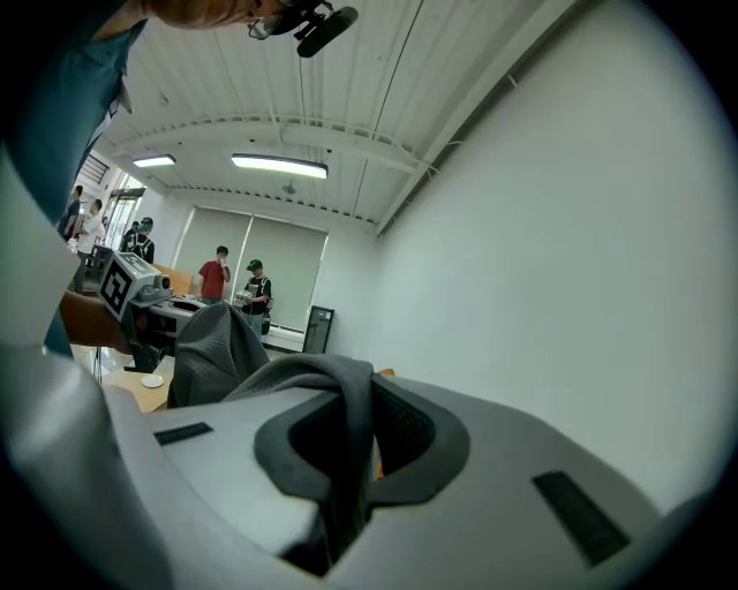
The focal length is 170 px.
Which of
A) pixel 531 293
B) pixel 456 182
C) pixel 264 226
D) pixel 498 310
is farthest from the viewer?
pixel 264 226

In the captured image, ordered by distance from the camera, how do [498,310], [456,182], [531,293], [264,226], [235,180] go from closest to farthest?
[531,293], [498,310], [456,182], [235,180], [264,226]

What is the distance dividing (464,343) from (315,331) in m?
2.371

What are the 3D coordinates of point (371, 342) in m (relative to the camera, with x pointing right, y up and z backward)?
(0.001, -0.767, -2.476)

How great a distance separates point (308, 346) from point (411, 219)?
242.6cm

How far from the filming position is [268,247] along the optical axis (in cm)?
317.7

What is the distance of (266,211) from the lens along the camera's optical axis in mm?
3040

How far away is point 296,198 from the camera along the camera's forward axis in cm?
288.7

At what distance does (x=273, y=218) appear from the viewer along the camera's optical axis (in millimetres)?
3121

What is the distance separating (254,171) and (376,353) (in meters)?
3.334

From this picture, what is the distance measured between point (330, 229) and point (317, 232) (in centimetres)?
30.4

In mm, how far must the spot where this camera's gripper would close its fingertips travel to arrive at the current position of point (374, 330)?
2465

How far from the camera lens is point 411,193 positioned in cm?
207.8

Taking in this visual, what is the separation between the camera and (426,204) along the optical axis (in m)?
1.640

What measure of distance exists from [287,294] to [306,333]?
3.363 feet

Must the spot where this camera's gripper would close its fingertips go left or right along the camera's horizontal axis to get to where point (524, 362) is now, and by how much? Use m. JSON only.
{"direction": "right", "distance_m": 0.559}

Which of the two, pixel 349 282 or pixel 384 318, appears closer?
pixel 384 318

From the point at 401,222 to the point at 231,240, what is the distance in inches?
137.71

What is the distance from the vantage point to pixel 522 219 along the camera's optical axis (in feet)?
1.882

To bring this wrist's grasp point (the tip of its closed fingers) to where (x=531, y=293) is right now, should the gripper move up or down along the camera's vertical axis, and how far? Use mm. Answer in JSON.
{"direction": "up", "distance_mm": 43}

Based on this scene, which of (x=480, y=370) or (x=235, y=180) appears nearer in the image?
(x=480, y=370)

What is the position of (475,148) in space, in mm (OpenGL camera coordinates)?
(731, 1006, -902)

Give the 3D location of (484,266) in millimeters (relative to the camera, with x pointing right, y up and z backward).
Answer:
(574, 122, -785)

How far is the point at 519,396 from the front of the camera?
451 millimetres

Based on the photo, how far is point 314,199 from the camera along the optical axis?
9.402ft

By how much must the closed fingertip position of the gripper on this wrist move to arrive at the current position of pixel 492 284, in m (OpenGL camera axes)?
(0.574, 0.084, -0.608)

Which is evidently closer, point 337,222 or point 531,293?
point 531,293
